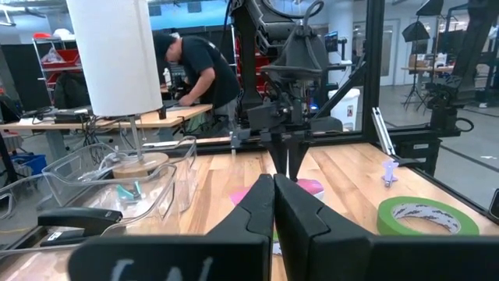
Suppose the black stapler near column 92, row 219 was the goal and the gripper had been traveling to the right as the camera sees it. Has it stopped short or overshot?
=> Overshot.
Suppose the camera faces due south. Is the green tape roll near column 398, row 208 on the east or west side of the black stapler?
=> West.
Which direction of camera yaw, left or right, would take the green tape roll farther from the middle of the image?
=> Left.
